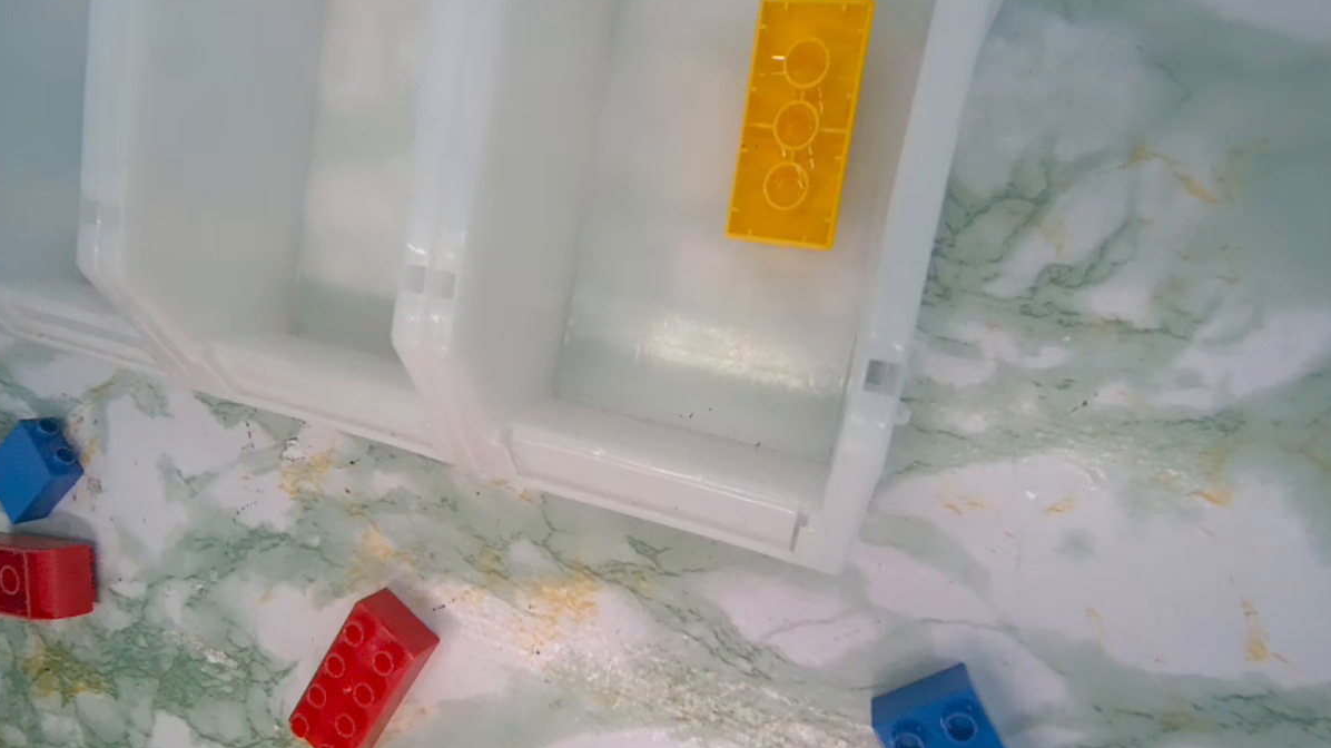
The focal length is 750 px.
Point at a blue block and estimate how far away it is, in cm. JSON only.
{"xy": [936, 731], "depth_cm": 22.5}
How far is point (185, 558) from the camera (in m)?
0.346
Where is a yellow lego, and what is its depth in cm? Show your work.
Pixel: (810, 31)
Edges: (744, 109), (852, 126)
Size in the image = sqrt((852 - 744)**2 + (126 - 109)**2) = 109 px
Physical size ~ 3.1 cm
Depth = focal length * physical size / size in the image = 750 * 3.1 / 109 = 21.3 cm
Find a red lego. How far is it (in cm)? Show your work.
Pixel: (373, 662)
Edges: (323, 656), (398, 703)
Size in the image = sqrt((398 - 323)**2 + (703 - 656)**2) = 89 px
Physical size ~ 3.5 cm
Depth = focal length * physical size / size in the image = 750 * 3.5 / 89 = 29.5 cm
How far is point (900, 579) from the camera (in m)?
0.243
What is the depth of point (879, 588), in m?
0.245
